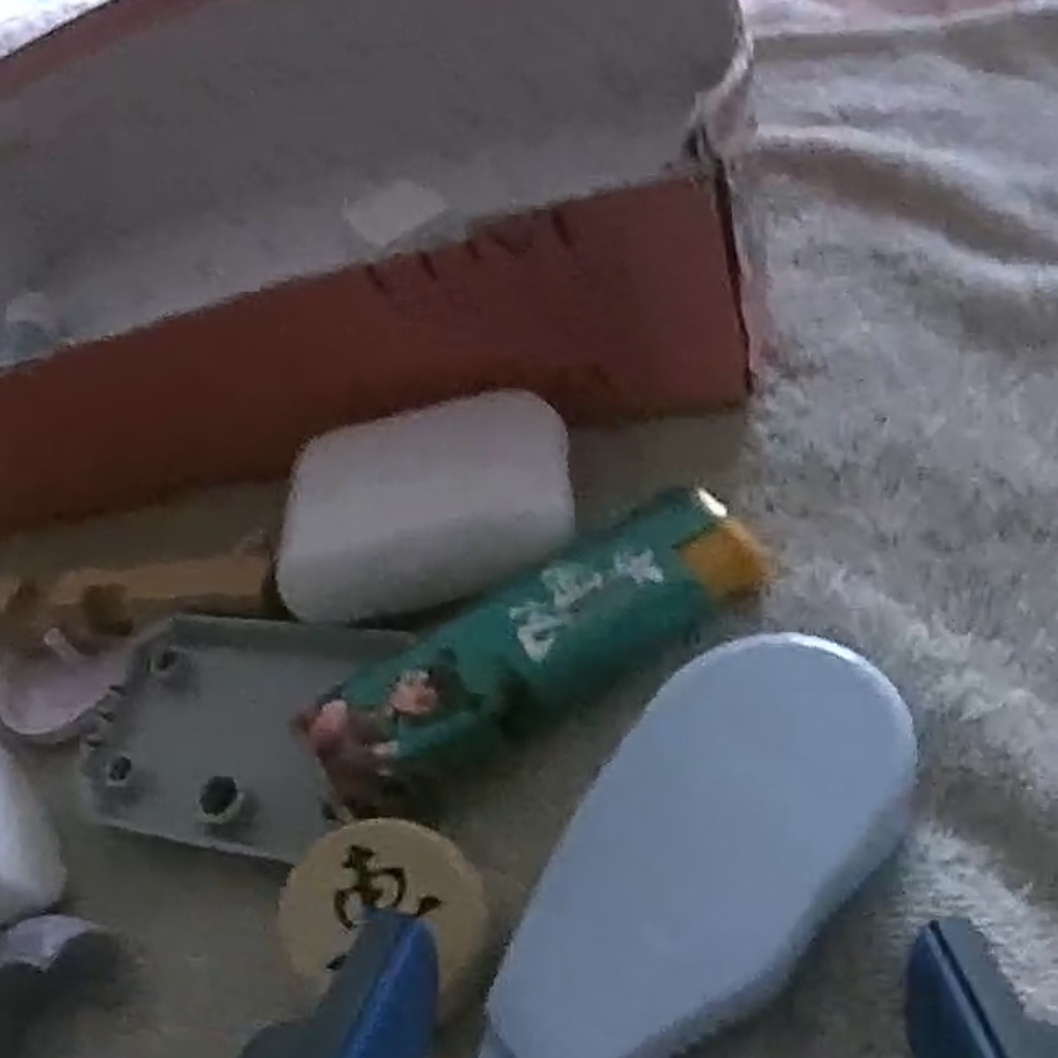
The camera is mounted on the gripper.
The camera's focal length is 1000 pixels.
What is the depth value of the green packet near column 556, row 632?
Around 155mm.
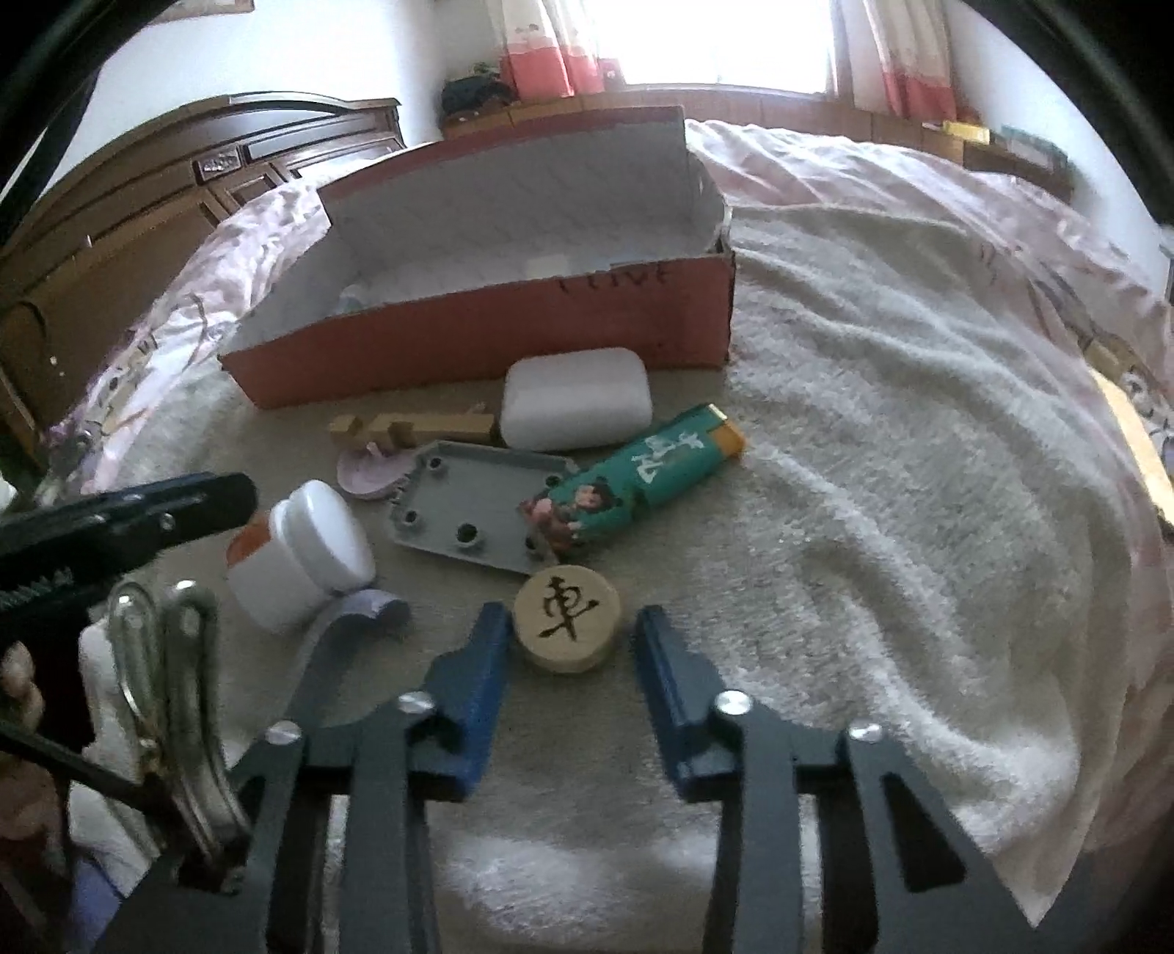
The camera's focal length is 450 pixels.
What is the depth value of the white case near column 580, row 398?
Around 155mm.
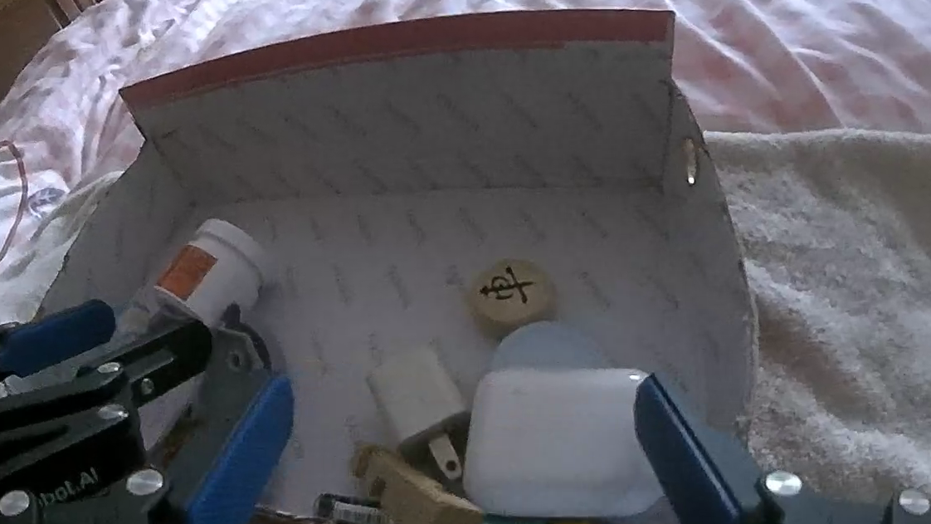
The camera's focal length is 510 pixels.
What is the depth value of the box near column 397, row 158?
Around 238mm.
